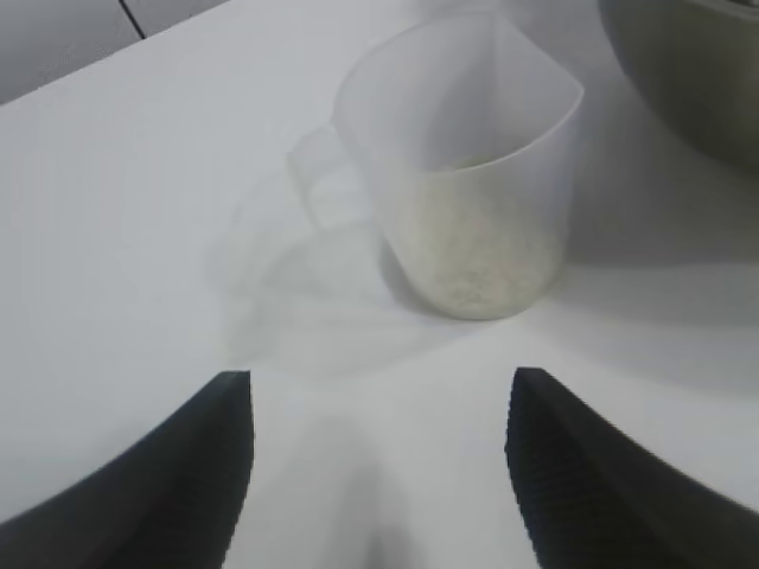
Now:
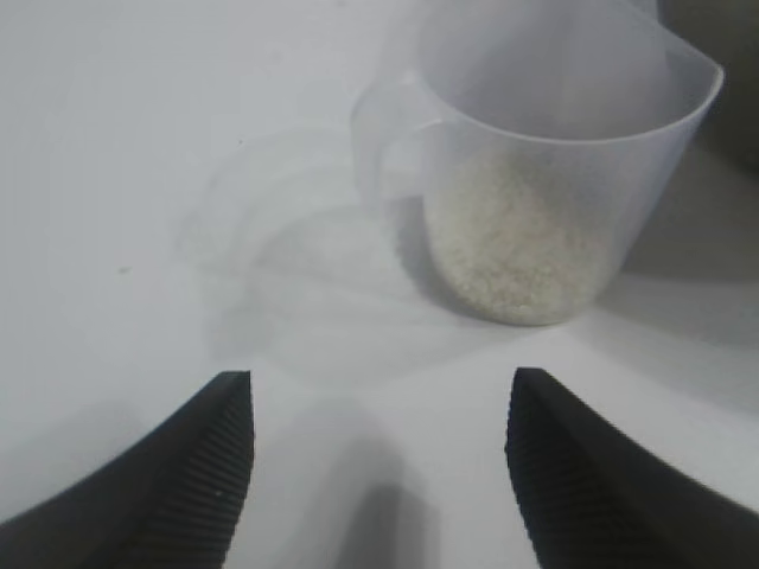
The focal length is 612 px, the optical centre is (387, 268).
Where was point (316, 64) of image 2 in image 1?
[322, 100]
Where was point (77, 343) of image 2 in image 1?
[131, 367]
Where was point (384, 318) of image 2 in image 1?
[367, 324]
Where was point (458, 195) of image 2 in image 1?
[391, 219]
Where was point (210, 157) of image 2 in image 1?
[233, 198]
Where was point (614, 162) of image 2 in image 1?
[493, 182]
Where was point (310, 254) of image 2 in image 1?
[310, 274]
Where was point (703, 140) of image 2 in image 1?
[666, 124]
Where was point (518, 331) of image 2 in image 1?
[478, 325]
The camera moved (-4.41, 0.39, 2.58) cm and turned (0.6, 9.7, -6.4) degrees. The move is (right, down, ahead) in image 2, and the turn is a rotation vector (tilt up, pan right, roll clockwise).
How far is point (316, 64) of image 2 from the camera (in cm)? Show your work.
Same point in image 1: (322, 100)
Lens distortion: small
Corrected for the turn = (322, 100) rotated by (-0.6, -9.7, 6.4) degrees = (234, 90)
Disparity in x = 234 − 316 = -82 px
Pixels from centre = 234 − 387 = -153 px
Depth = (focal length × move right − pixels from centre × move ahead) ÷ disparity = (612 × (-4.41) − (-153) × 2.58) ÷ (-82) = (-2698.92 − (-394.74)) ÷ (-82) = -2304.18 ÷ (-82) = 28.1 cm
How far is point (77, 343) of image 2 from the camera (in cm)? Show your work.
Same point in image 1: (131, 367)
Lens distortion: small
Corrected for the turn = (131, 367) rotated by (-0.6, -9.7, 6.4) degrees = (-13, 345)
Disparity in x = -13 − 77 = -90 px
Pixels from centre = -13 − 387 = -400 px
Depth = (focal length × move right − pixels from centre × move ahead) ÷ disparity = (612 × (-4.41) − (-400) × 2.58) ÷ (-90) = (-2698.92 − (-1032)) ÷ (-90) = -1666.92 ÷ (-90) = 18.5 cm
